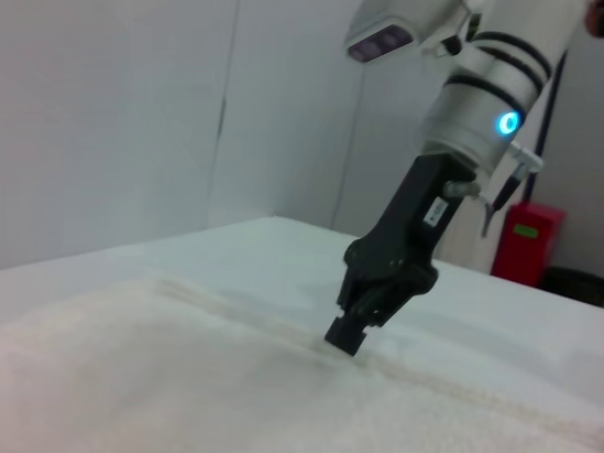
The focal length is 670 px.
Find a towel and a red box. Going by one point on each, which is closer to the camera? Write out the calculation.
Towel: at (145, 384), depth: about 40.2 cm
Red box: at (531, 226), depth: about 256.8 cm
Comparison: 40.2 < 256.8
Closer to the camera: towel
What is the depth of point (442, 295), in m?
0.70
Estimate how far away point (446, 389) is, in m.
0.46
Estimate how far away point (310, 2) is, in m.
0.86
